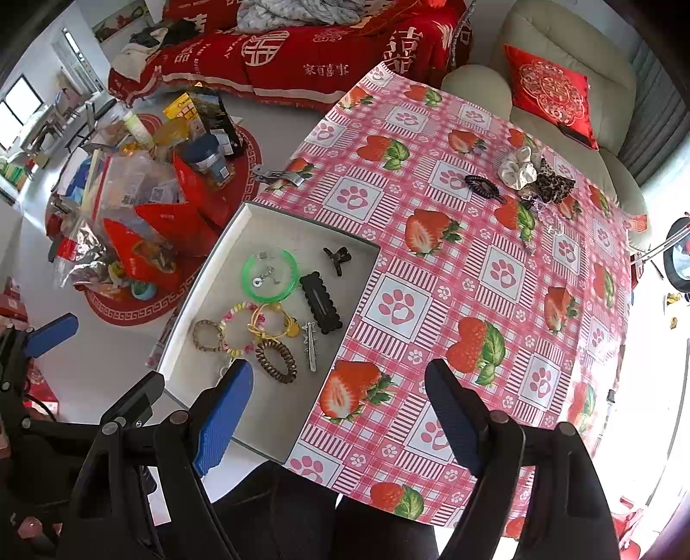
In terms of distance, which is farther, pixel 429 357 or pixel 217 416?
pixel 429 357

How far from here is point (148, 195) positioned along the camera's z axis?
51.8 centimetres

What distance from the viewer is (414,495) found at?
0.867 feet

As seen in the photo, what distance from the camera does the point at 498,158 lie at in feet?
1.321

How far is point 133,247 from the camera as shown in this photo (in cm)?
43.7

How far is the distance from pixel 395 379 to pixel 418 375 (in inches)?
1.19

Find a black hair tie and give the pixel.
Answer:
[484, 185]

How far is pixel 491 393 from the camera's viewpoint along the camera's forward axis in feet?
0.970

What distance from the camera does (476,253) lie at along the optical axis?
350 millimetres

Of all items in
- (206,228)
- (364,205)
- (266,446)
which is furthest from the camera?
(206,228)

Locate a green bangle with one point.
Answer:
[270,275]

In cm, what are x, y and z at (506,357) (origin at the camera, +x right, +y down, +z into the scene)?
(23.3, 8.8, 30.7)

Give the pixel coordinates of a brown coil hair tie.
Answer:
(276, 361)

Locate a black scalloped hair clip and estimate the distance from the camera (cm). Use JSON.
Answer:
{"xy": [321, 308], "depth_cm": 33.0}

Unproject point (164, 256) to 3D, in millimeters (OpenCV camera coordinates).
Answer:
(-404, -88, 519)

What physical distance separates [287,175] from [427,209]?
0.229m

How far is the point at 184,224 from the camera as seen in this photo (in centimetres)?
45.4

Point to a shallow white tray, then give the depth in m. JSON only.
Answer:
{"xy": [202, 297], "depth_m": 0.341}

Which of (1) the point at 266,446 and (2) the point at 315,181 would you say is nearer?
(1) the point at 266,446

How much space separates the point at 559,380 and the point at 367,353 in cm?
31.4

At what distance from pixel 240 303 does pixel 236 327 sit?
32mm

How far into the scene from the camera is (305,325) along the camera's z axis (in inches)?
12.81
